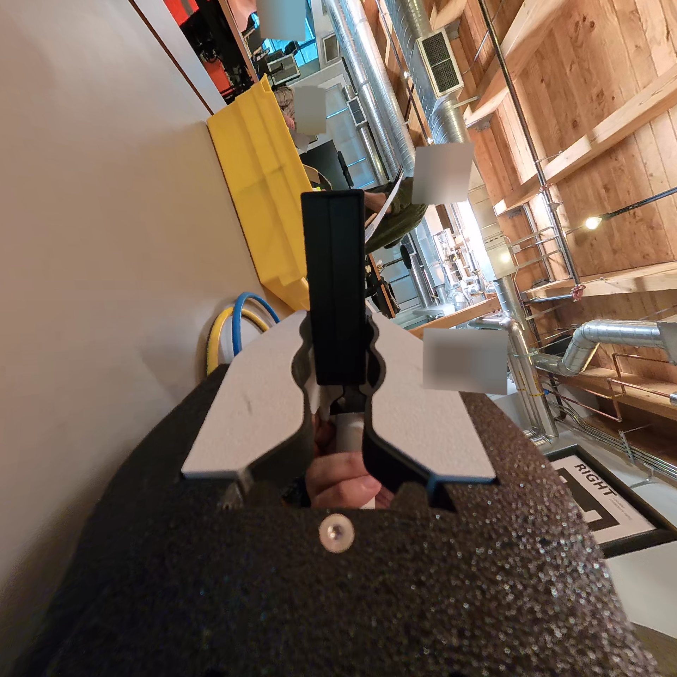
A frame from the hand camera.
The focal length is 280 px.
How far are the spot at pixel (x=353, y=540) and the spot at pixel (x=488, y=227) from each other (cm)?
422.5
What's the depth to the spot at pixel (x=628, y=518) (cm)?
56.8
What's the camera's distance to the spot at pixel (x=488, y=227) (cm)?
355.5
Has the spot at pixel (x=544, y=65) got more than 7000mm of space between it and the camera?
nope
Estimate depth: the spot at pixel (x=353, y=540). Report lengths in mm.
49
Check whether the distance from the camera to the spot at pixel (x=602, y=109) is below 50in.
nope
